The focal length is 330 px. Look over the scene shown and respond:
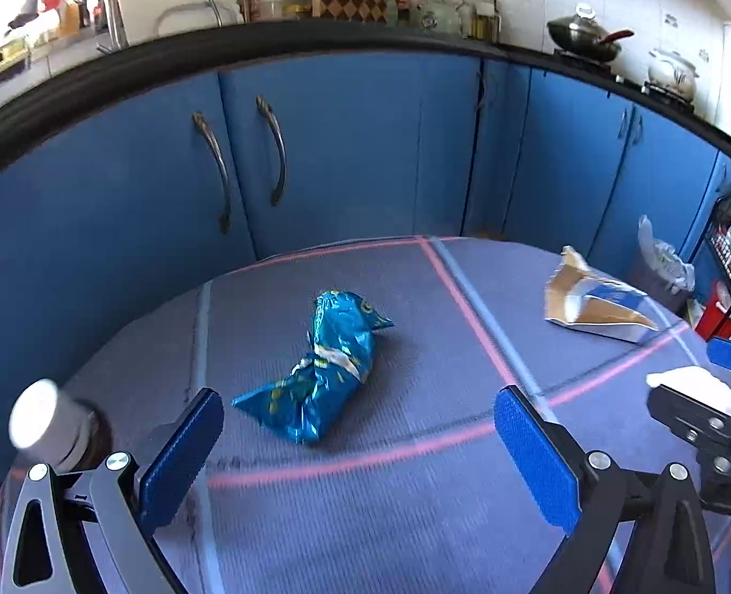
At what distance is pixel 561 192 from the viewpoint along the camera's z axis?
1028mm

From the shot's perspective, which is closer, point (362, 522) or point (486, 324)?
point (362, 522)

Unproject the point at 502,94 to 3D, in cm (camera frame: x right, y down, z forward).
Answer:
(45.1, -66.1, 86.7)

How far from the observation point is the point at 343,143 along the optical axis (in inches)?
14.65

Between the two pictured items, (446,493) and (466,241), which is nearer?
(446,493)

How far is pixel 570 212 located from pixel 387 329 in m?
1.196

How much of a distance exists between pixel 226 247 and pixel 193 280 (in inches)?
1.77

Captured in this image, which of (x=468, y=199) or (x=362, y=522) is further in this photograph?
(x=468, y=199)

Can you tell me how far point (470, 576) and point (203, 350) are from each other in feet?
0.595

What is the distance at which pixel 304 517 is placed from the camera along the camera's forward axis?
4.51 inches

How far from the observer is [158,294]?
9.45 inches

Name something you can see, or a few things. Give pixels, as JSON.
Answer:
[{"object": "bottle", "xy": [51, 430]}]

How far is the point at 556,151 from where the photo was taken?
95.2 centimetres

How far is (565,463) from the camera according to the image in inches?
2.49

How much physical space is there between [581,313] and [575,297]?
0.011 m

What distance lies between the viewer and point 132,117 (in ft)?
0.533

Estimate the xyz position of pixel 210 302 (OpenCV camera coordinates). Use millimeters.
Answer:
(-104, 3, 205)

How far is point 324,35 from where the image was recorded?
270mm
